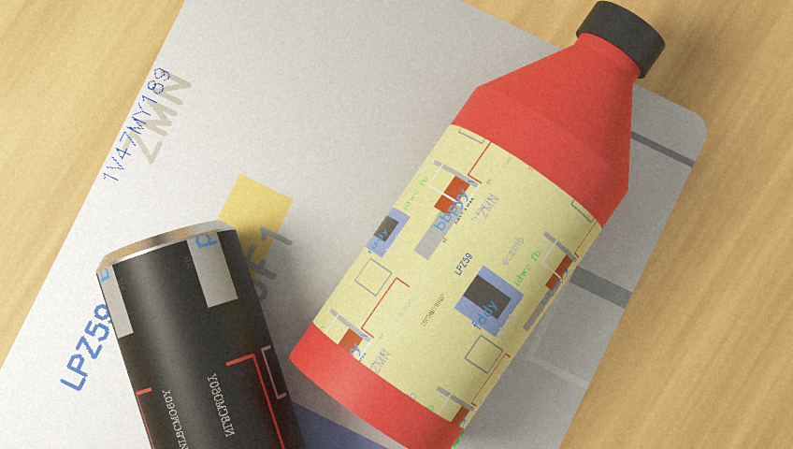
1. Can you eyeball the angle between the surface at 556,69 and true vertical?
43 deg
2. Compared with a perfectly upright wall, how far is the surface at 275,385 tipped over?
23 deg
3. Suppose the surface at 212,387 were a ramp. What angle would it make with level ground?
13 deg
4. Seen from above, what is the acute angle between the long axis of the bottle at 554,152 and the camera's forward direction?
39 deg
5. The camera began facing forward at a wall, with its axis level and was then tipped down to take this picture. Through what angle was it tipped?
87 deg
